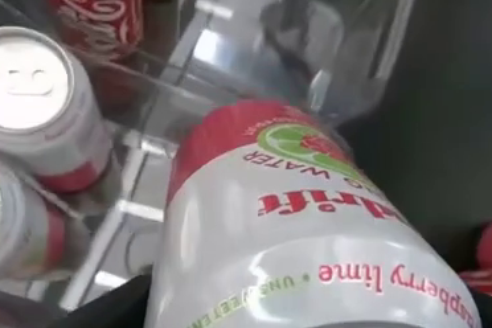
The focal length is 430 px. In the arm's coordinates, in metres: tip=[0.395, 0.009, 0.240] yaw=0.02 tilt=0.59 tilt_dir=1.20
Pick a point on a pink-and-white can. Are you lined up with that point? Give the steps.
Pink-and-white can: at (311, 296)
Where the gripper would land: (301, 295)
Error right in the picture ≈ -0.013 m (measured parallel to the ground, though from here the point appears right of the landing spot)
Error up in the picture ≈ -0.001 m
Picture right, in the arm's axes = (cos(yaw), sin(yaw)) = (cos(0.02), sin(0.02)) = (1.000, 0.020)
Picture up, in the arm's axes = (-sin(yaw), cos(yaw)) = (-0.020, 1.000)
Move = error right × picture right + error up × picture up = -0.013 × (1.000, 0.020) + (-0.001) × (-0.020, 1.000) = (-0.013, -0.001) m
Target = tip + move = (0.395, 0.009) + (-0.013, -0.001) = (0.382, 0.008) m
Distance to move = √((-0.013)² + (-0.001)²) = 0.013 m
Lined up (within 0.02 m)? 0.013 < 0.02, so yes
